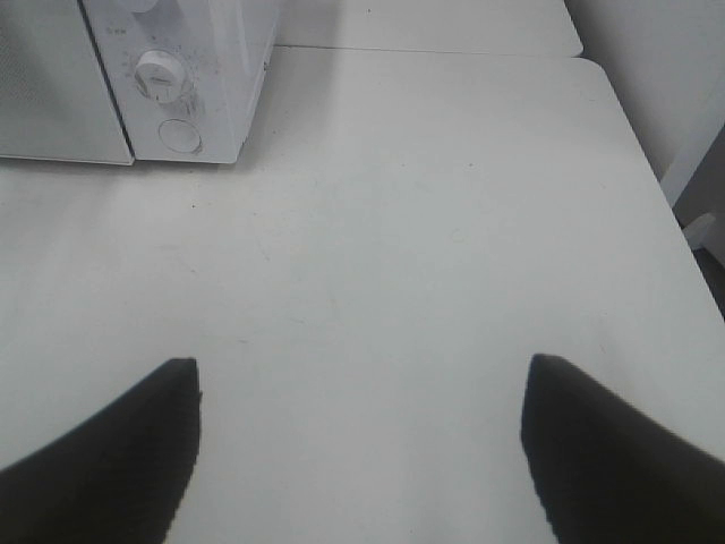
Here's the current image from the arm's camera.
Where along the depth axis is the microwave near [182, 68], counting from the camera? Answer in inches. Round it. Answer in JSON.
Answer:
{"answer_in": 18}
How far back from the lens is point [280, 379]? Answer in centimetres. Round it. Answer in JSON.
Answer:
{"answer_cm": 39}
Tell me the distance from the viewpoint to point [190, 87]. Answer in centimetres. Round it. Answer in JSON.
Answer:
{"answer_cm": 46}
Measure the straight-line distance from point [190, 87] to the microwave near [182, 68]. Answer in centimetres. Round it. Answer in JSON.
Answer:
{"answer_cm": 2}
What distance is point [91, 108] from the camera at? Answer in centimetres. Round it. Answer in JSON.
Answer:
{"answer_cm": 48}
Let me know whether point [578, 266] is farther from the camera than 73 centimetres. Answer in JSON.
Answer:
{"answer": false}
